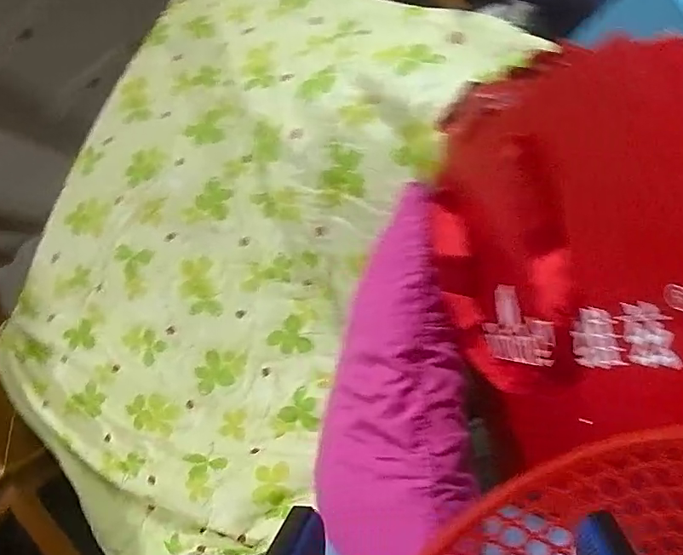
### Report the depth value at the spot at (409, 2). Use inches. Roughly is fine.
It's roughly 54 inches from the lens.

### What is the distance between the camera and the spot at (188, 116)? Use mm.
I'd estimate 1247 millimeters.

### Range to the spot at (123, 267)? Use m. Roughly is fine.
1.23 meters.

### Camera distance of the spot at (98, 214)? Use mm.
Somewhere near 1261 millimeters.

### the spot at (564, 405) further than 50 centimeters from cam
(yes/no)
No

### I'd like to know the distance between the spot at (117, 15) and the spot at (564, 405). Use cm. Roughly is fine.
Looks like 360 centimeters.

